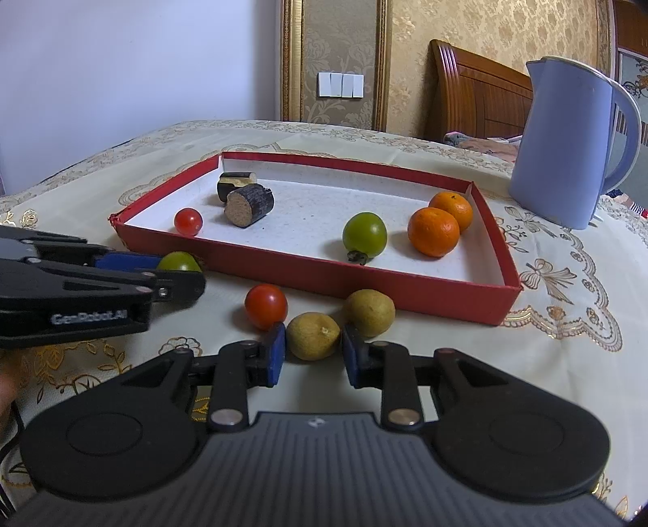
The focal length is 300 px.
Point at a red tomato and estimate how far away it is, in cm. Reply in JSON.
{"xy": [266, 304], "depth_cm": 16.4}
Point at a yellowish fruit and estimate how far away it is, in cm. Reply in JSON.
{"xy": [311, 333], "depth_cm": 13.7}
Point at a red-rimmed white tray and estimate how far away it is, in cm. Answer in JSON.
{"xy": [304, 235], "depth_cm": 26.1}
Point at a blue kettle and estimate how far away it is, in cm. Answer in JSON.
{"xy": [559, 180], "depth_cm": 29.5}
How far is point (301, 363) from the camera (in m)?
0.145
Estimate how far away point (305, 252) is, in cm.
23.9
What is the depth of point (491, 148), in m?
0.972
